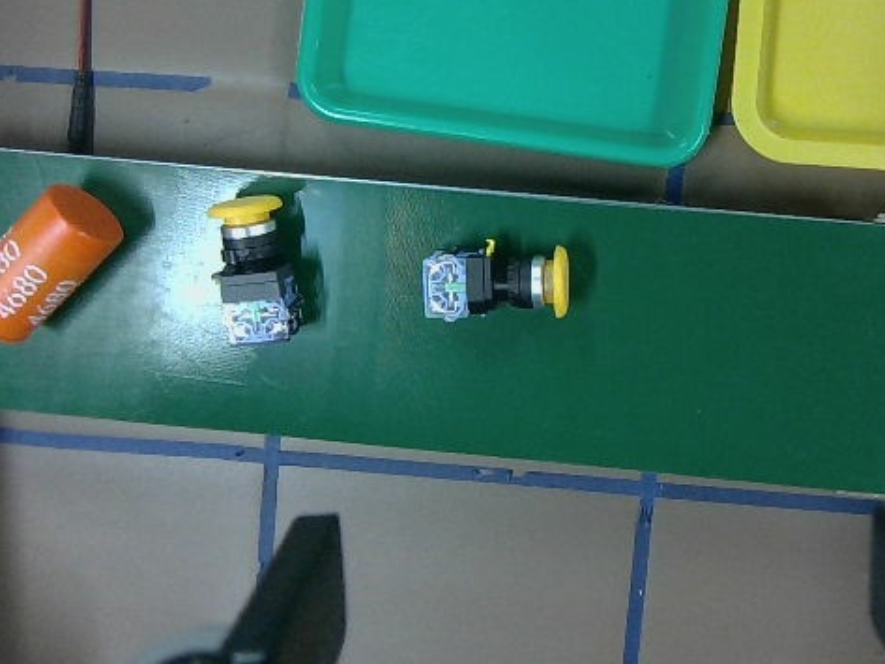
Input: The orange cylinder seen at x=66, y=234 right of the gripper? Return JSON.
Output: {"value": false}
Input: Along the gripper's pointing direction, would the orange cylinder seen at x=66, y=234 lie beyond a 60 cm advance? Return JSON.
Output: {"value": false}
